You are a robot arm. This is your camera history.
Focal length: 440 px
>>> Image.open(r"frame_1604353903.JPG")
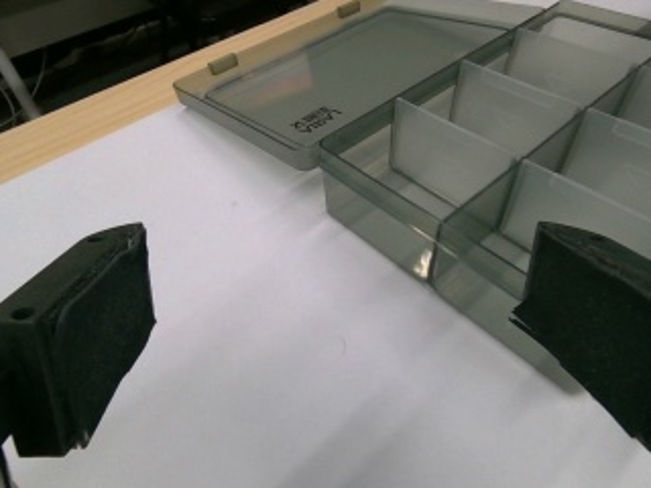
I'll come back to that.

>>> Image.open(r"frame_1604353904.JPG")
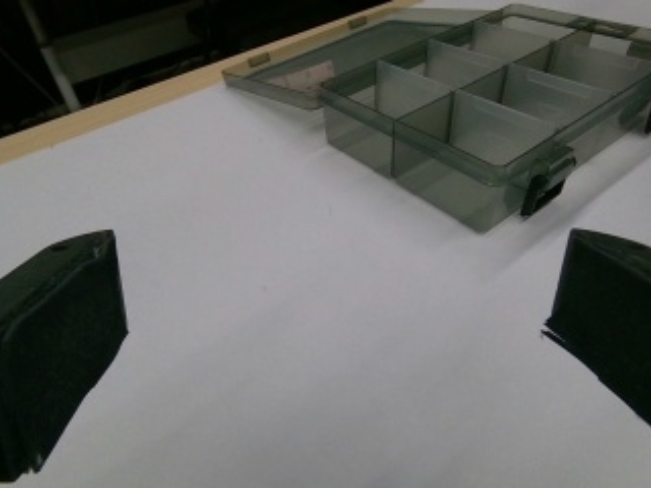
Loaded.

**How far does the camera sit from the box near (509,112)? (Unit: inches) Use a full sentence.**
The camera is separated from the box near (509,112) by 9.1 in.

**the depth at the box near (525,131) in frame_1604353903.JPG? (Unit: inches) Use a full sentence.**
The image puts the box near (525,131) in frame_1604353903.JPG at a depth of 8.6 in.

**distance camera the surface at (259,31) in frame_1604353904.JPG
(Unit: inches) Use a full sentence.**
The surface at (259,31) in frame_1604353904.JPG sits 46.5 in from the camera.

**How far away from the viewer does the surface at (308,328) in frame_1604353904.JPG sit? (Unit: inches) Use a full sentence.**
Along the camera's viewing axis, the surface at (308,328) in frame_1604353904.JPG is 7.5 in out.

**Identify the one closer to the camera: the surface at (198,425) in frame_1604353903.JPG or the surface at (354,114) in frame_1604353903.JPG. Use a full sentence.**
Comparing the surface at (198,425) in frame_1604353903.JPG and the surface at (354,114) in frame_1604353903.JPG, the smaller distance from the camera belongs to the surface at (198,425) in frame_1604353903.JPG.

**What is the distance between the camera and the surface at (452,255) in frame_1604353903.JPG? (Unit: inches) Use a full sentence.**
The distance between the lens and the surface at (452,255) in frame_1604353903.JPG is 6.1 in.

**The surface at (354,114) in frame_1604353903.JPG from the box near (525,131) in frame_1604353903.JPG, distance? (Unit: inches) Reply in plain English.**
Straight-line distance, the surface at (354,114) in frame_1604353903.JPG to the box near (525,131) in frame_1604353903.JPG: 3.7 in.

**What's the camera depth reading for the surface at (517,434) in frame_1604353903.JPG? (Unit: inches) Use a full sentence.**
Measured from the camera, the surface at (517,434) in frame_1604353903.JPG is 5.7 in away.

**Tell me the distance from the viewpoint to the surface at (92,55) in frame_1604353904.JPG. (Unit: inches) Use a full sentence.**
The estimated depth of the surface at (92,55) in frame_1604353904.JPG from the camera is 56.0 in.

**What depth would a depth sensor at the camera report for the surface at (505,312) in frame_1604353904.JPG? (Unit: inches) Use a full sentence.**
The surface at (505,312) in frame_1604353904.JPG is at a depth of 7.5 in.

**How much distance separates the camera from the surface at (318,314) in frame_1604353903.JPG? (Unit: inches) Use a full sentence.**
The z-distance from the camera to the surface at (318,314) in frame_1604353903.JPG is 7.0 in.

